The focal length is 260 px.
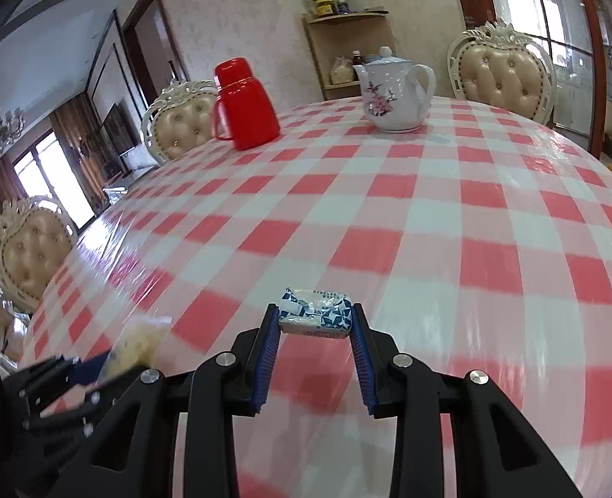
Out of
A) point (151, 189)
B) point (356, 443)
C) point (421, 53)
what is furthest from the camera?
point (421, 53)

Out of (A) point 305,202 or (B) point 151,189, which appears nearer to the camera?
(A) point 305,202

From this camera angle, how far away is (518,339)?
0.116 meters

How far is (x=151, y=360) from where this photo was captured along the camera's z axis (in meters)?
0.142

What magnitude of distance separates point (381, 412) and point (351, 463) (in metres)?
0.077

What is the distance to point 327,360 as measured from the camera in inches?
6.08

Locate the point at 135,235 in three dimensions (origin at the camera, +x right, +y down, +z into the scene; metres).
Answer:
(-0.322, -0.026, 0.405)

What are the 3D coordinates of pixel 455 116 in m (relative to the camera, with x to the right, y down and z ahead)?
(0.332, -0.298, 0.447)

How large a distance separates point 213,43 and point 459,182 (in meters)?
1.618

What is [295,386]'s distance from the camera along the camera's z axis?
146mm

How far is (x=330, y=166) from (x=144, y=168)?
3.549m

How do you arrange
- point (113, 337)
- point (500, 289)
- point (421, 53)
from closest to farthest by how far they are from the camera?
point (500, 289) < point (113, 337) < point (421, 53)

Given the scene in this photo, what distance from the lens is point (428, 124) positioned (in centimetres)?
43.5

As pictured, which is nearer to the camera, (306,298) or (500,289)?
(306,298)

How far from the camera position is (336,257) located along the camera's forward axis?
225 mm

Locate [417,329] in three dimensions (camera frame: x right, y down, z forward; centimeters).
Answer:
(7.3, 5.3, 15.1)

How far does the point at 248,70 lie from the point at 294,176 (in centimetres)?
35.6

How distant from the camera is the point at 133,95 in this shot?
1932 millimetres

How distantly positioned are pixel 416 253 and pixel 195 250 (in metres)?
0.250

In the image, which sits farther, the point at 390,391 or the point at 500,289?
the point at 500,289

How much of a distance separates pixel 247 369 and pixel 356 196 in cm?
25.2

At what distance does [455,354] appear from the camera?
129 millimetres

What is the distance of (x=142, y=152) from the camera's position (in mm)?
2689
